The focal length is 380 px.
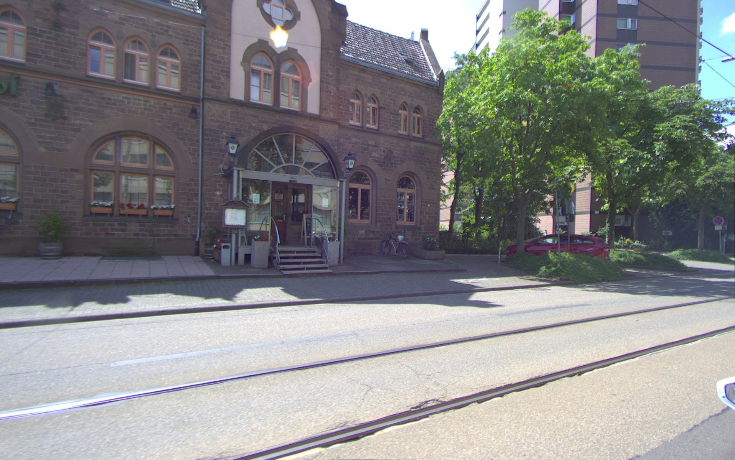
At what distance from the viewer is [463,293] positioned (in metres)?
9.90

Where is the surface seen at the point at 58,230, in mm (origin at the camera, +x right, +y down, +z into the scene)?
(-9183, -51, 11095)

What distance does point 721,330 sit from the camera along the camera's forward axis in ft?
19.9

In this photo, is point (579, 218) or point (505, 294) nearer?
point (505, 294)

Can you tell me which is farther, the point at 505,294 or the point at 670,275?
the point at 670,275

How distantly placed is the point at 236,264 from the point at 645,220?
163 feet

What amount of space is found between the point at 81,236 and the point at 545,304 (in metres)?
13.1

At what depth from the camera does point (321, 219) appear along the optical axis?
1516 centimetres

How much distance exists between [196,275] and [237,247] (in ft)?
7.16

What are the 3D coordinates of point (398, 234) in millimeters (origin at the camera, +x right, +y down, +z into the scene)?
(1162, 68, 15651)

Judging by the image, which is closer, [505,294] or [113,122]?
[505,294]

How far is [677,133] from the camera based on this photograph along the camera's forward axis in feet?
55.8

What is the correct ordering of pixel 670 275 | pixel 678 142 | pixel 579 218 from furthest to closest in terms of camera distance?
pixel 579 218 > pixel 678 142 > pixel 670 275

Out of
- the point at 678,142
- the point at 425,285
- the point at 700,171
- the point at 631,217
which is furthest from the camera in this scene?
the point at 631,217

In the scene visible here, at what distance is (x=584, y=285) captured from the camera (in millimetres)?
11753

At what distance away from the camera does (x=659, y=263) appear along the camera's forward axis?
1937 cm

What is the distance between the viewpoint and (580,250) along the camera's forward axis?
1600 cm

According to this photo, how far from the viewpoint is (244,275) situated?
10.1 m

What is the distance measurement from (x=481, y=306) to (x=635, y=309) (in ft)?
10.3

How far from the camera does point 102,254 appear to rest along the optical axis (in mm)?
11769

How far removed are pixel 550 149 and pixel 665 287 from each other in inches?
270

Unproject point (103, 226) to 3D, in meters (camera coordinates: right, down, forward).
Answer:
(-8.36, -0.20, 11.83)

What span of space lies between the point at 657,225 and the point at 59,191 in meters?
47.2
